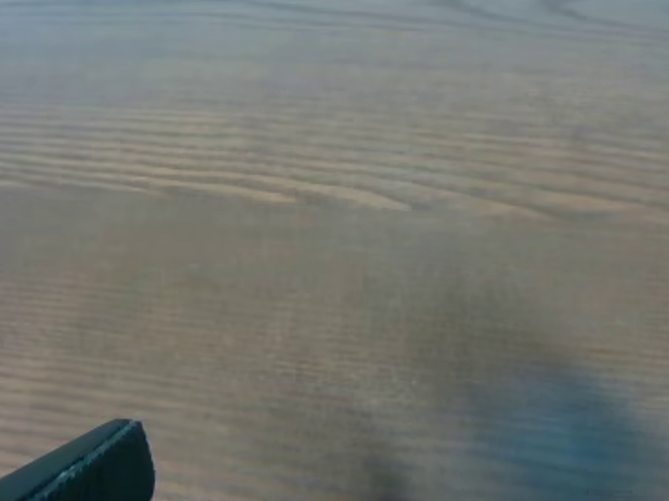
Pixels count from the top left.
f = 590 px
Could you check if the spot at pixel column 560, row 15 is closer to the camera than 20 centimetres? Return a boolean. -> False
Could you check if the spot at pixel column 589, row 394 is closer to the camera than 10 centimetres? Return a boolean. -> False
Could you check if the spot at pixel column 367, row 10 is closer to the camera than 80 centimetres? Return a boolean. -> True
Could you check if the spot at pixel column 192, row 343 is closer to the camera than 10 centimetres? Return a boolean. -> False
Could you check if the spot at pixel column 68, row 101 is closer to the camera than 20 centimetres? Return a boolean. -> False
Could you check if the spot at pixel column 93, row 379 is closer to the camera than 40 centimetres? Return a boolean. -> True
Please give distance of the spot at pixel column 367, row 10 from the spot at pixel column 68, row 101. -> Approx. 23.1 centimetres
